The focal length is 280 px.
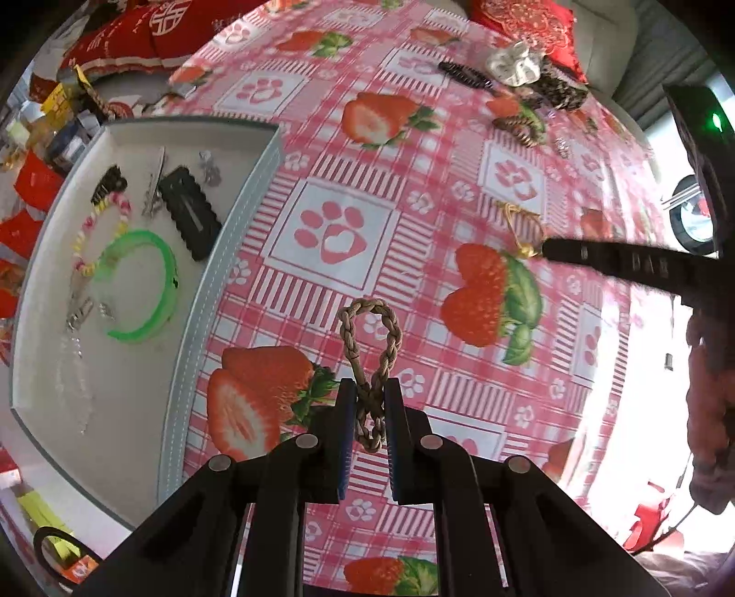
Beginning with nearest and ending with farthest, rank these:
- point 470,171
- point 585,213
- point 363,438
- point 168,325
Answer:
point 363,438 < point 168,325 < point 470,171 < point 585,213

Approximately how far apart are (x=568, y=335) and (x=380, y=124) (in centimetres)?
23.8

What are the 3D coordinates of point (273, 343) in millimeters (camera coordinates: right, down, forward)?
(-59, 18, 163)

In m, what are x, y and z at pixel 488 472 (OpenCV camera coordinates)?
(0.034, 0.046, 0.068)

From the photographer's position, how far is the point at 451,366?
17.8cm

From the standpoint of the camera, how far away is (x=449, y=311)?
0.600 feet

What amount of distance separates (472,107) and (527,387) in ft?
0.900

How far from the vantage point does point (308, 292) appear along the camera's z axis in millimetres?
171

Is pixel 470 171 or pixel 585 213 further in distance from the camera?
pixel 585 213

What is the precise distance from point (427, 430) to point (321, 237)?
0.445ft

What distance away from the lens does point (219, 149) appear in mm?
168

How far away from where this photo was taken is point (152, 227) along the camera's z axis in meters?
0.154

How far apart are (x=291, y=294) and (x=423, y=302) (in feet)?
0.273

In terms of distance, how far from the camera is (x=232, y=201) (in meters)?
0.167

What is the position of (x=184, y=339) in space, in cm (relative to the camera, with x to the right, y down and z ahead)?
(-9.5, 1.3, 12.2)

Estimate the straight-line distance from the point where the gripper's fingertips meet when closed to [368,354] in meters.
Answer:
0.042

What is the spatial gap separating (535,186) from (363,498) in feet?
0.975

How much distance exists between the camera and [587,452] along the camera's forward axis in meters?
0.185

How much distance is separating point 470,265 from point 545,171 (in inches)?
6.28

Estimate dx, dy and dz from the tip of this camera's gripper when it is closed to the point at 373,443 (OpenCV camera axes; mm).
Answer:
(1, 24, -12)

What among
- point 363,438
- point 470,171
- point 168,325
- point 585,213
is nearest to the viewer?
point 363,438

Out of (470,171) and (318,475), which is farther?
(470,171)

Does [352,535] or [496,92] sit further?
[496,92]

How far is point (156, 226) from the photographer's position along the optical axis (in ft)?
0.508

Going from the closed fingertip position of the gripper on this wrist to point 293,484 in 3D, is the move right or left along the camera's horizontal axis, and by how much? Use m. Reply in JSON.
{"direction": "left", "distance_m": 0.019}

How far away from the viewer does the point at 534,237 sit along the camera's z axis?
20.6 cm

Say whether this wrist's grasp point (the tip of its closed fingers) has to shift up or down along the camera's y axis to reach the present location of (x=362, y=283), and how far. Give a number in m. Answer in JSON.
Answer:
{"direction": "up", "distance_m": 0.054}
